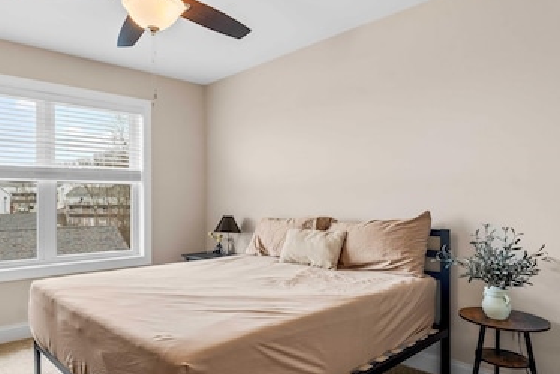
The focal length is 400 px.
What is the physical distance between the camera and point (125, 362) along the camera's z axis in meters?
1.35

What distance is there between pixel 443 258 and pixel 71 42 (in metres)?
3.40

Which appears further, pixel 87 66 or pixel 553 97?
pixel 87 66

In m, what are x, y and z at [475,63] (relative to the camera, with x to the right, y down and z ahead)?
(1.23, -0.78, 2.96)

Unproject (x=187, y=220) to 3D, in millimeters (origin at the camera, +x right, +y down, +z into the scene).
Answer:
(-1114, 409, 4589)

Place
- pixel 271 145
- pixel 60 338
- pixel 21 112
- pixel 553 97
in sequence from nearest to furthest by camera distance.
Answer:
pixel 60 338, pixel 553 97, pixel 21 112, pixel 271 145

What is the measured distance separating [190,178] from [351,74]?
2.13 metres

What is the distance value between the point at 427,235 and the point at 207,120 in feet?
9.57

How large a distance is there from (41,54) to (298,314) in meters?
3.34

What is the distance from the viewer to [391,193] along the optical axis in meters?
3.26

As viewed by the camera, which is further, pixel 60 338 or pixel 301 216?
pixel 301 216

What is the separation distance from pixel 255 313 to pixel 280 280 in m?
0.81

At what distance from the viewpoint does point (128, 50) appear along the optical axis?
3.60 meters

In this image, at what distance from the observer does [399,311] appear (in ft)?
7.74

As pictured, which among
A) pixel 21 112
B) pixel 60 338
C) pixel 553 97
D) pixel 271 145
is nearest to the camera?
pixel 60 338

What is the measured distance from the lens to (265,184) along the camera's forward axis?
13.6 ft

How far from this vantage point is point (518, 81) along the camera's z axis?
2.79 m

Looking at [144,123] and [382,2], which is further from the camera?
[144,123]

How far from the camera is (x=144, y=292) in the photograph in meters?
2.02

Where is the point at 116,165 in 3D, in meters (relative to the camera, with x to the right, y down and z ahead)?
(-1.74, -0.22, 4.00)

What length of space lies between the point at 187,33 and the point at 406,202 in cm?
220

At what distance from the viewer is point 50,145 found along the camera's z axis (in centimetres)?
349

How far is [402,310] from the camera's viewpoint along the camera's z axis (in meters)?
2.39
